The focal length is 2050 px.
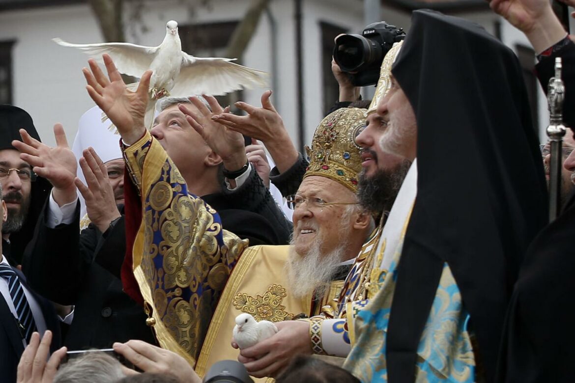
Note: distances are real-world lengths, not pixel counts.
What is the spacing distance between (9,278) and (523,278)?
411 cm

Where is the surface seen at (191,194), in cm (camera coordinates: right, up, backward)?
(-41, -1, -868)

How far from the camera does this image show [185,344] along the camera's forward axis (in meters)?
8.25

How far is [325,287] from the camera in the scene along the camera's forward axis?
26.8 ft

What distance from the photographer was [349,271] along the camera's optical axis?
802 centimetres

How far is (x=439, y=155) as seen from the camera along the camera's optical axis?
224 inches

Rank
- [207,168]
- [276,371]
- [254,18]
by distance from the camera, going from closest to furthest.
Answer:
1. [276,371]
2. [207,168]
3. [254,18]

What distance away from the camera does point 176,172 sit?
27.2 feet

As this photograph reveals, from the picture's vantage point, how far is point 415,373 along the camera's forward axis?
18.2 ft

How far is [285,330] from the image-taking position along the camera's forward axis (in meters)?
6.66

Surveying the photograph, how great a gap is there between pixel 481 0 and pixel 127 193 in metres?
25.7

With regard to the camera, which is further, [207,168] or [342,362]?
[207,168]

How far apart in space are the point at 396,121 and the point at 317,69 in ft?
81.1

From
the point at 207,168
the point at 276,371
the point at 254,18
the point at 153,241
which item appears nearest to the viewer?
the point at 276,371

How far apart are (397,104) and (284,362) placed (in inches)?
35.5

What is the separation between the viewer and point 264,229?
922cm

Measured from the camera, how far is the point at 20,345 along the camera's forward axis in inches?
340

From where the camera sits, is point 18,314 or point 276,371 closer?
point 276,371

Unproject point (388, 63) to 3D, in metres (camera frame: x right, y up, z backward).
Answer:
(0.37, 0.47, -7.59)

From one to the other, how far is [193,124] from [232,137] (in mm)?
252

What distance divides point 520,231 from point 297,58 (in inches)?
985

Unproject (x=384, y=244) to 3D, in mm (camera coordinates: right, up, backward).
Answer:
(305, -167, -6430)

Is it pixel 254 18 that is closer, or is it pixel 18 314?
pixel 18 314
